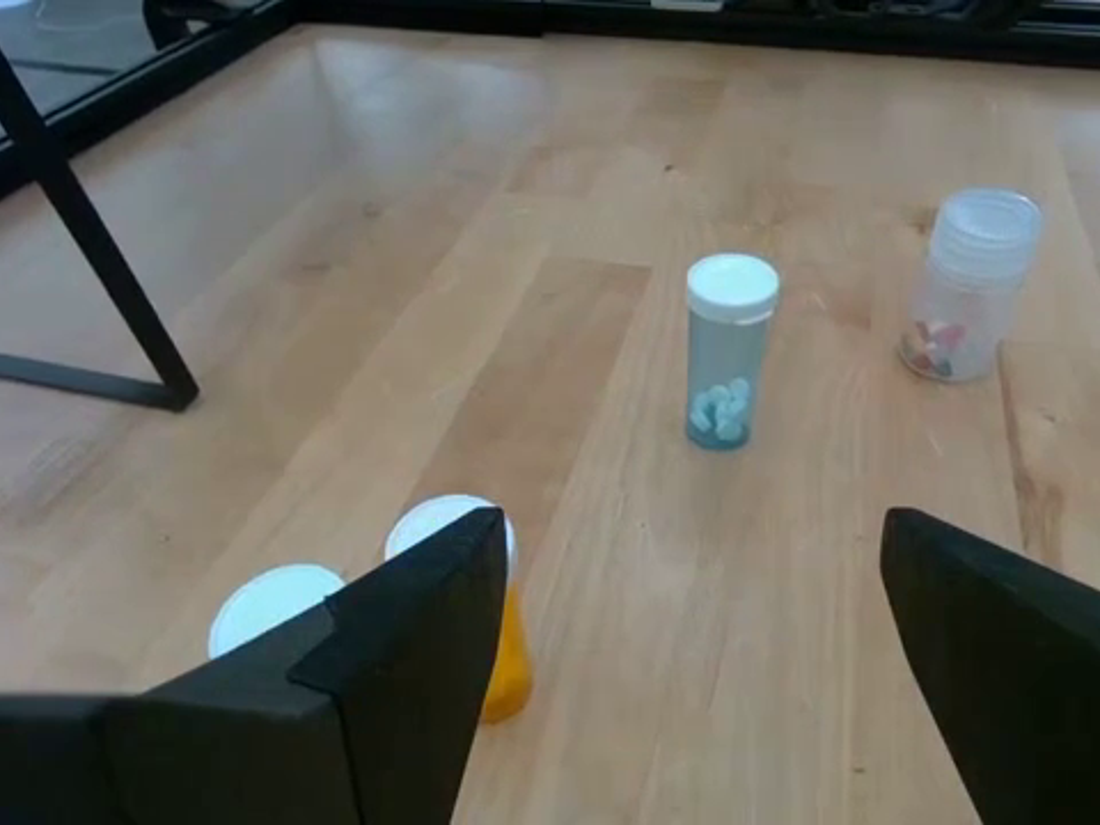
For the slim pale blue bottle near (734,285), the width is 2.2 cm.
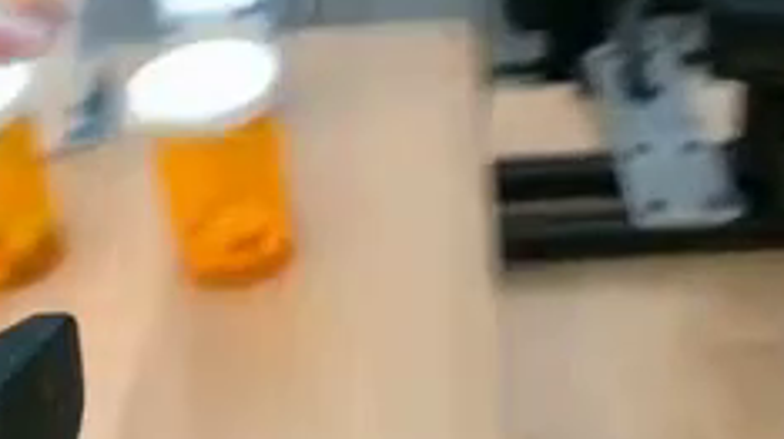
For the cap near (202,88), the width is 4.5 cm.
